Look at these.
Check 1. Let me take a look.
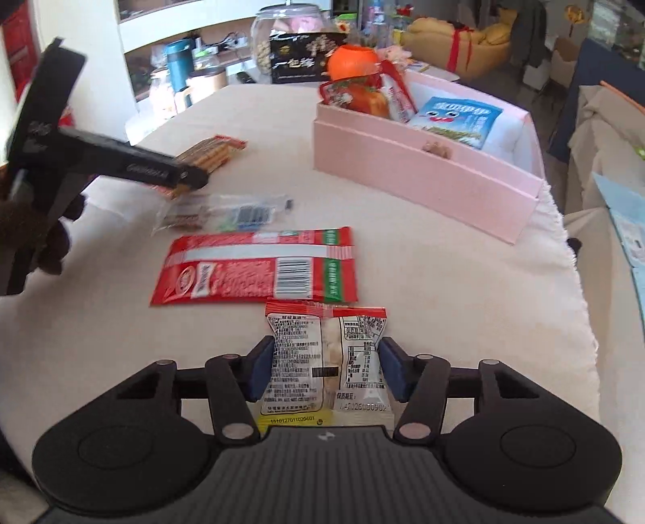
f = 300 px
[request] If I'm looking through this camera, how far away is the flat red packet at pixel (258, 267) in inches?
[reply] approx. 7.7 inches
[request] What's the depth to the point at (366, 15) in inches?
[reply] approx. 91.1 inches
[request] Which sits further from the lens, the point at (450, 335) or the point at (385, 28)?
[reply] the point at (385, 28)
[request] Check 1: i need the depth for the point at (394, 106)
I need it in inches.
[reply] approx. 10.5 inches
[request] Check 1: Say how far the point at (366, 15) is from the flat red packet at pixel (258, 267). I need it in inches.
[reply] approx. 137.2 inches
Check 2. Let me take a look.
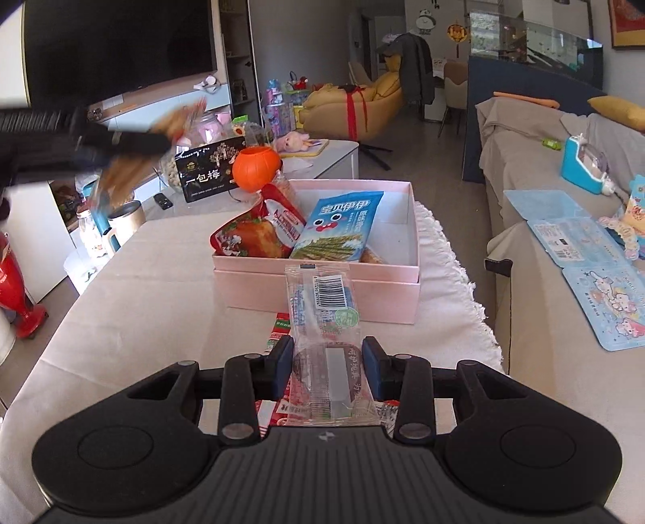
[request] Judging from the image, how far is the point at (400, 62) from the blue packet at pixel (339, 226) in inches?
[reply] approx. 72.5 inches
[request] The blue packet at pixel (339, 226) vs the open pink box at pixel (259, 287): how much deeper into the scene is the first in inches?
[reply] approx. 2.1 inches
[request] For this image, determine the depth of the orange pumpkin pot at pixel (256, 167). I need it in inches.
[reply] approx. 31.3 inches
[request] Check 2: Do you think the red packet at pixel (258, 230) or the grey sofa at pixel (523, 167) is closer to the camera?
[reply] the red packet
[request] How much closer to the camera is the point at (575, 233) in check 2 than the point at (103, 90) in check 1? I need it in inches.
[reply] 22.1 inches
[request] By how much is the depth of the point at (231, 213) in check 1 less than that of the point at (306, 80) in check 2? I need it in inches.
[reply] 124.6 inches
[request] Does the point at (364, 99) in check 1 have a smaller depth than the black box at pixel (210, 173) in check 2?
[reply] yes
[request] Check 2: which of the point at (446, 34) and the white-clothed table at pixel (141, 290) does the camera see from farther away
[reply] the point at (446, 34)
